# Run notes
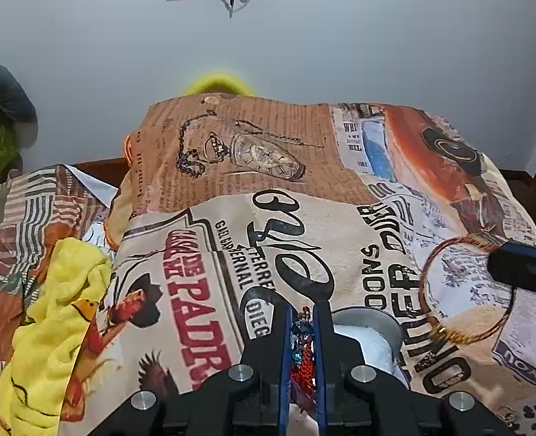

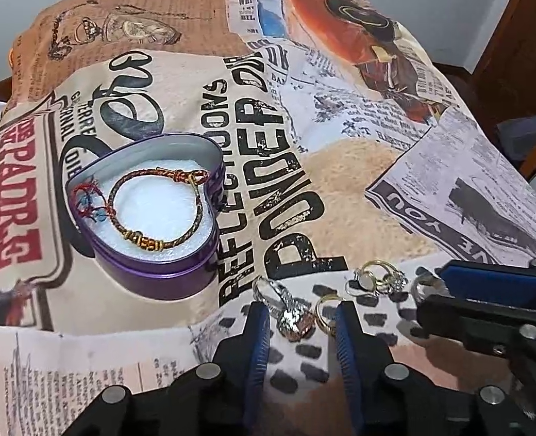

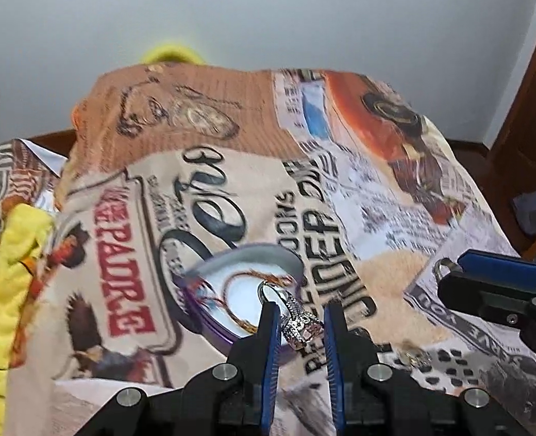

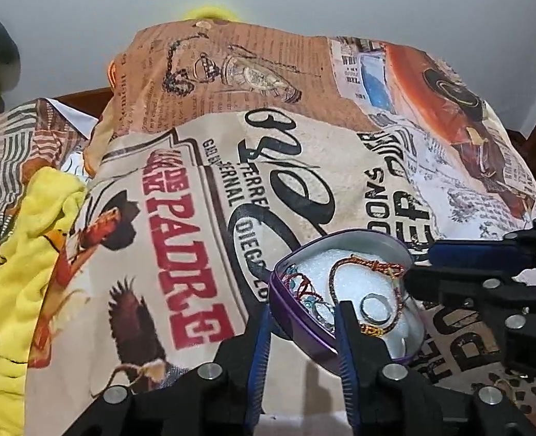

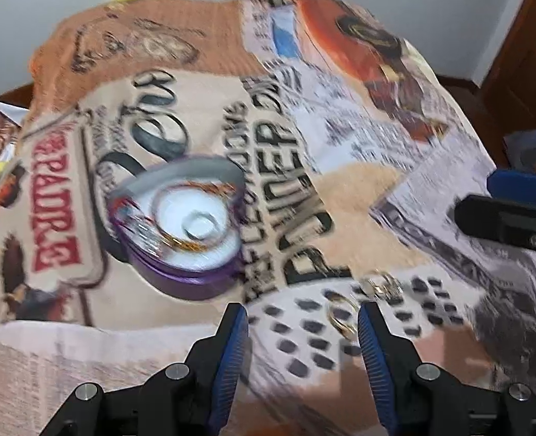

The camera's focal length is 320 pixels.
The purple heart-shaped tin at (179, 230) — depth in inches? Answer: About 7.9 in.
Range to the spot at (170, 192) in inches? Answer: About 8.6 in.
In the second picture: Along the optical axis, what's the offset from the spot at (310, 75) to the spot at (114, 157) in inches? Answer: About -7.0 in.
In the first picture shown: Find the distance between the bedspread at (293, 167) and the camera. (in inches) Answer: About 20.6 in.
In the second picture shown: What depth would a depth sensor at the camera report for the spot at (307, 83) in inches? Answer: About 13.8 in.
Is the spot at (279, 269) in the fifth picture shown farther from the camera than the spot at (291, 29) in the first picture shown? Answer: Nope.
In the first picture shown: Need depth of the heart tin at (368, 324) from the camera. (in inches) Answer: About 9.4 in.
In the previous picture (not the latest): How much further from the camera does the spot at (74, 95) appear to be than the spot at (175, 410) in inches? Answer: About 23.1 in.
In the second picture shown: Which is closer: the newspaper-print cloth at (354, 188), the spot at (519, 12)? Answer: The newspaper-print cloth at (354, 188).
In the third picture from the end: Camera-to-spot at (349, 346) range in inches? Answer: About 3.5 in.
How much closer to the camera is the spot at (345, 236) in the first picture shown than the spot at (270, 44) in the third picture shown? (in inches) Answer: 35.1 in.
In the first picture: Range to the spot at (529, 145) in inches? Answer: About 62.7 in.
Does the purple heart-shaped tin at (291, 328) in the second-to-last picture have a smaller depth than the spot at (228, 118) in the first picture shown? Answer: Yep.
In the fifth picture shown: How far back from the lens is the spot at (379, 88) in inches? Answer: About 20.6 in.
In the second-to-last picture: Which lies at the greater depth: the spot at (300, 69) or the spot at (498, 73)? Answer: The spot at (498, 73).
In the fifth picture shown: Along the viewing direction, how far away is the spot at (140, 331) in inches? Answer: About 6.7 in.
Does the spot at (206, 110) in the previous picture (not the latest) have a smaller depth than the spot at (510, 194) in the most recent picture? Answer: Nope.
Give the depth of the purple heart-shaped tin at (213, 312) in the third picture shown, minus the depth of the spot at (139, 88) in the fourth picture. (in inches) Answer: -7.7 in.
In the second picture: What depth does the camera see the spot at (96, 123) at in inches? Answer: About 8.8 in.
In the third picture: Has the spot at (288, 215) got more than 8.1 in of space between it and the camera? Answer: Yep.
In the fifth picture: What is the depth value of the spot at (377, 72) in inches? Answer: About 21.1 in.
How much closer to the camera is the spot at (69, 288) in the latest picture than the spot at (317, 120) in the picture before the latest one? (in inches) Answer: 8.0 in.
